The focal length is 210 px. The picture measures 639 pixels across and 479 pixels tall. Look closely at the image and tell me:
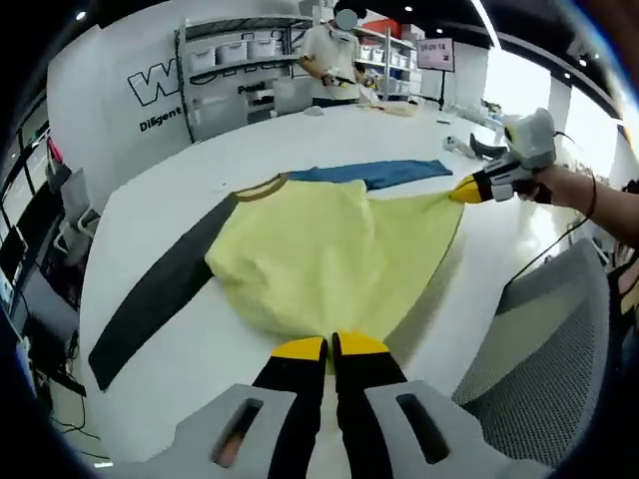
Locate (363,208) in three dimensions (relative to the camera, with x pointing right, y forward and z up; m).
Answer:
(0.062, 0.328, 0.048)

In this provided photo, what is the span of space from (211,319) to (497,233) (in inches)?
19.85

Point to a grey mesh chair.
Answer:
(539, 369)

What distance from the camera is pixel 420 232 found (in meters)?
0.26

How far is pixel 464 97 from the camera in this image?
9.943 ft

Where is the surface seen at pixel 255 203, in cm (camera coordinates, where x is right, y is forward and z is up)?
(-13.4, 39.1, 6.9)

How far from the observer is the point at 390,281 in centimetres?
22.1

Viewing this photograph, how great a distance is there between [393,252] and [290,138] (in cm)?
61.6

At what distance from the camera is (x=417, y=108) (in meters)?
1.30

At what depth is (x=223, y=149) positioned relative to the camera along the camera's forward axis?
681 mm

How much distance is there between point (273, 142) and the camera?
66.7 cm

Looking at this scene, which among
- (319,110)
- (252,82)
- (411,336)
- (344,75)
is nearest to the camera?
(411,336)

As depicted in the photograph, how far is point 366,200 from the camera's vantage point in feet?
1.15

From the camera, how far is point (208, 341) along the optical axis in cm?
20.2

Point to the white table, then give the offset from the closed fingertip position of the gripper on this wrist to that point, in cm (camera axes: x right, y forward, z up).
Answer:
(180, 389), offset (-16.3, 2.8, -12.3)

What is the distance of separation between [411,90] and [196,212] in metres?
4.87

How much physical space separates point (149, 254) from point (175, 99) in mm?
2422

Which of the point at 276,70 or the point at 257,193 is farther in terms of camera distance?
the point at 276,70

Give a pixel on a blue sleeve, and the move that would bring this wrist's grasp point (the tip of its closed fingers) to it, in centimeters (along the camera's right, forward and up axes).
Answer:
[384,174], offset (14.1, 33.6, 19.9)

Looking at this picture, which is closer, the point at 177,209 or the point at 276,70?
the point at 177,209

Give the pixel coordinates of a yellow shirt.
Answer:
(324, 249)

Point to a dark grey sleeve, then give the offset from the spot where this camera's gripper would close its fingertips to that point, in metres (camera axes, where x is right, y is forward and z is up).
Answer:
[160, 289], offset (-0.252, 0.123, -0.029)
